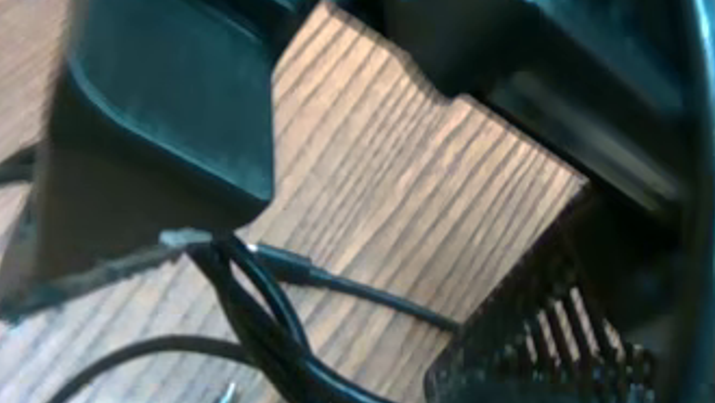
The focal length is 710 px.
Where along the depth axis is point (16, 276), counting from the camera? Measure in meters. 0.10 m
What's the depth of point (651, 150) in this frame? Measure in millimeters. 73 mm
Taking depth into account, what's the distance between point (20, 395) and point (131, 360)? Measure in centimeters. 4 cm
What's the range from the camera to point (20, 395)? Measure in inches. 10 in
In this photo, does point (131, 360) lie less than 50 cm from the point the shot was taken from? yep
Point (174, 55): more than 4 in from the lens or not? nope
